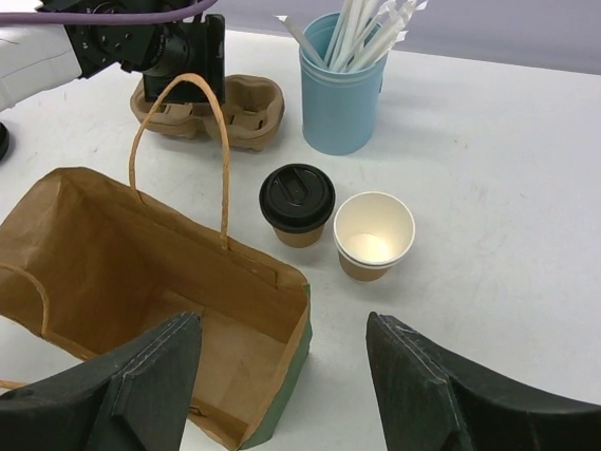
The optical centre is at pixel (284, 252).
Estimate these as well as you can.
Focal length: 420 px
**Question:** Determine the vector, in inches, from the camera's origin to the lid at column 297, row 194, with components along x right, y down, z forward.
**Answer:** [0.6, -2.6, 18.8]

